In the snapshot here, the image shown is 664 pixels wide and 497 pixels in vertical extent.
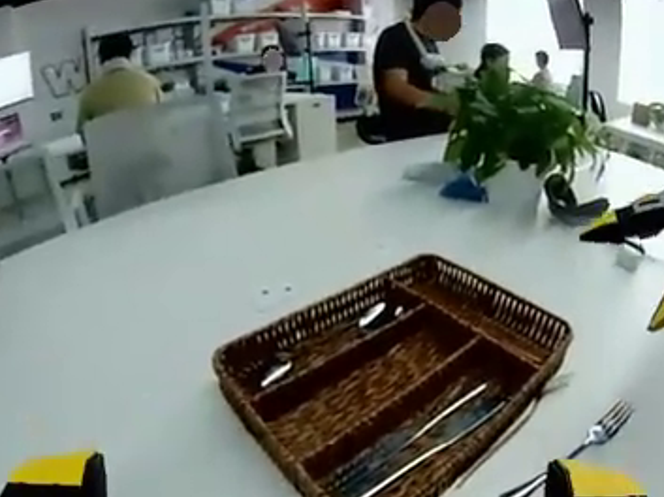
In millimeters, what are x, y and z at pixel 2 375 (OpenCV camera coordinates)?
(-486, 178, 414)

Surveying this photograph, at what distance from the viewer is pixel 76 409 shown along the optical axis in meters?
0.378

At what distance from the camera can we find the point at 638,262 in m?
0.600

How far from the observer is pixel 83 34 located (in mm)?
3282

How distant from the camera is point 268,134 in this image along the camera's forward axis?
110.54 inches

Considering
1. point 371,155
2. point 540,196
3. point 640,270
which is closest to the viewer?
point 640,270

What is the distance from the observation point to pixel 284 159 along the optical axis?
123.71 inches

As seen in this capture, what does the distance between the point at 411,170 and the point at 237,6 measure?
4.293 meters

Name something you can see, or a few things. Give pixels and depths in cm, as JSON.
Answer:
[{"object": "brown wicker cutlery basket", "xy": [497, 294], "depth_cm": 49.7}, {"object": "fork", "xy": [602, 432], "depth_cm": 32.5}, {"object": "potted plant", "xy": [516, 127], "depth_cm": 71.5}]

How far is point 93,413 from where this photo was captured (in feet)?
1.233

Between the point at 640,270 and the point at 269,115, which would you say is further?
the point at 269,115

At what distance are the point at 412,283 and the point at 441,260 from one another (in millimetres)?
53

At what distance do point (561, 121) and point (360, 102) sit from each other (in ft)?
15.785

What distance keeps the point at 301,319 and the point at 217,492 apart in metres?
0.228

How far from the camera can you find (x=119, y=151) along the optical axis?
1.064 meters

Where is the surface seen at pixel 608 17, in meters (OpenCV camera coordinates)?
(3.523, -3.030, 3.547)

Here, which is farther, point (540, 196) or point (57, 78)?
point (57, 78)

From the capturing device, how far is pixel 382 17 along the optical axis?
514.1 centimetres
